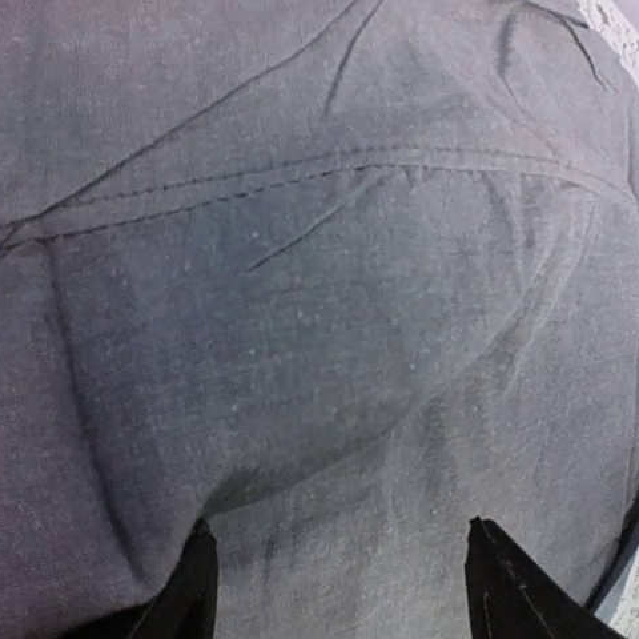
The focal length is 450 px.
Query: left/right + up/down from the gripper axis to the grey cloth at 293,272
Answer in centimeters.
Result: Shift 1.2 centimeters left and 4.9 centimeters up.
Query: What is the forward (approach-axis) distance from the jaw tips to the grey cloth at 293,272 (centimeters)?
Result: 4.0 centimeters forward.
